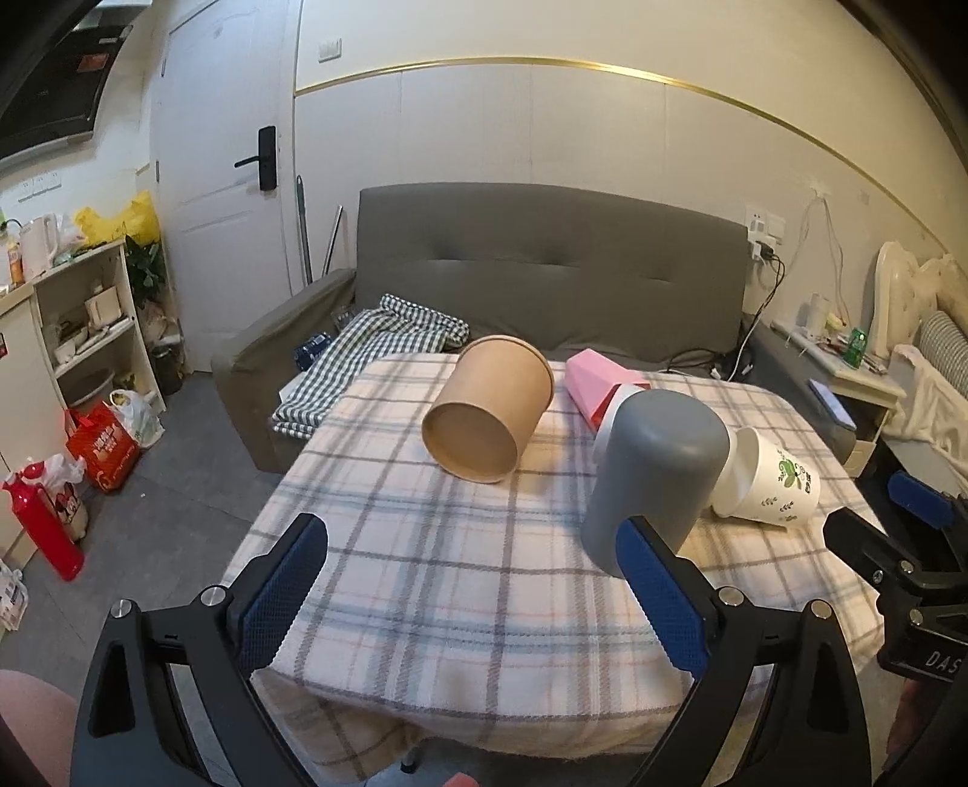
Operator: Need the brown paper cup @ (478, 427)'s length.
A. 7.9 cm
B. 3.5 cm
C. 5.3 cm
D. 11.7 cm
Robot: D.
Operator: Measure the width of the brown paper cup @ (478, 427) from the image.
A. 7.0 cm
B. 4.7 cm
Robot: A.
Operator: Give me the depth of the white cup @ (768, 485).
A. 11.0 cm
B. 19.3 cm
C. 33.9 cm
D. 6.3 cm
Robot: B.
Operator: What distance is the pink carton from the camera at?
A. 57.7 cm
B. 31.5 cm
Robot: B.
